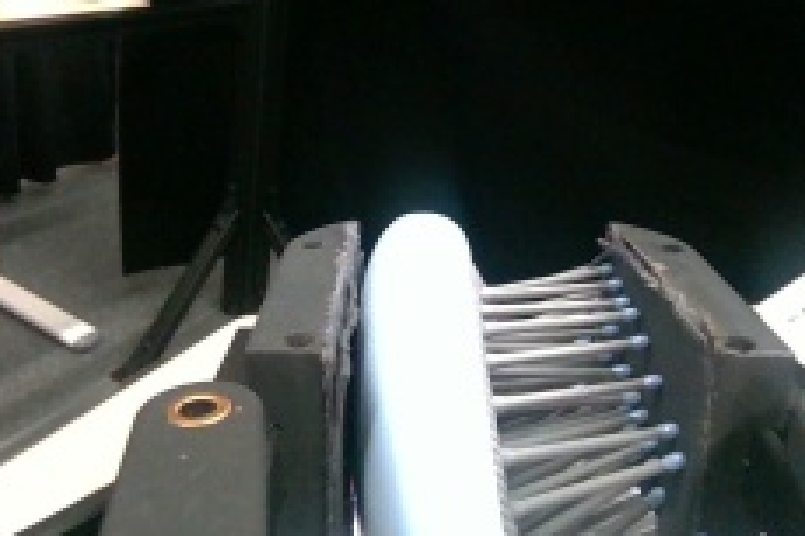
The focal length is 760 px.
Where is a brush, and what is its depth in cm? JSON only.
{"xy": [516, 457], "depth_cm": 8.9}
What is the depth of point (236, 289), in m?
1.761
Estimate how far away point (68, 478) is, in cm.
51.8
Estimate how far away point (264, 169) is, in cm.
162.4
